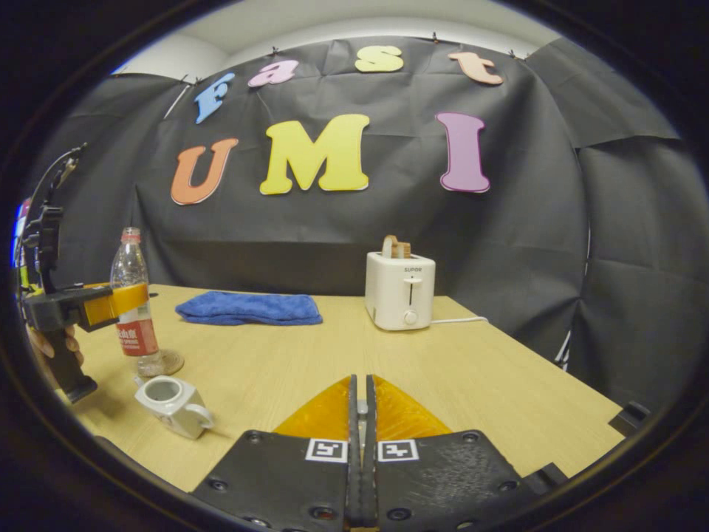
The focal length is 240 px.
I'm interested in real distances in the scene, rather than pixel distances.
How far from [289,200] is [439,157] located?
0.499m

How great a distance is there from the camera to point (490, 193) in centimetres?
64.1

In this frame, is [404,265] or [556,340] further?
[556,340]

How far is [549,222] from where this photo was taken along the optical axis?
613 millimetres

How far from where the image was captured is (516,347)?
38.9 cm

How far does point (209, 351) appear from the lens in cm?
36.7

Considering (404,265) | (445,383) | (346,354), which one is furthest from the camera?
(404,265)

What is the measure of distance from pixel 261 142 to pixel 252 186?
0.198 meters

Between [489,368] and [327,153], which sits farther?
[327,153]

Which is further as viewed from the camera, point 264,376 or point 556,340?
point 556,340

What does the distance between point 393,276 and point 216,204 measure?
0.721 metres

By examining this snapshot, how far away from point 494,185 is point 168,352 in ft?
3.136

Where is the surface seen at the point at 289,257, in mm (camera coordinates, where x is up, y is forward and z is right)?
(35, 782, -211)

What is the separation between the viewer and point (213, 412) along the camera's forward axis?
20.5cm

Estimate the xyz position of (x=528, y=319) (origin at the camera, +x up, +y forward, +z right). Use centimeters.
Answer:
(-19.1, 66.4, 59.8)

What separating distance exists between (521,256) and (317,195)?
0.683 meters

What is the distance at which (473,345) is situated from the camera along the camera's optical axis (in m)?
0.423

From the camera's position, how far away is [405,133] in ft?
2.199

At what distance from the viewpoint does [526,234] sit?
2.087 feet

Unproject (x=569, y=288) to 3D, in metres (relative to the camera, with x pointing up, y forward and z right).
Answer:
(-0.065, 0.621, 0.770)

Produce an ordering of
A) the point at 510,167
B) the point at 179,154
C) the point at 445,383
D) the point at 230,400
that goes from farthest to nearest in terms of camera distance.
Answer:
the point at 179,154, the point at 510,167, the point at 445,383, the point at 230,400

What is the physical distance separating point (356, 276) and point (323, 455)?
71.3cm

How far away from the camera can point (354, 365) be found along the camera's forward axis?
36.5 cm
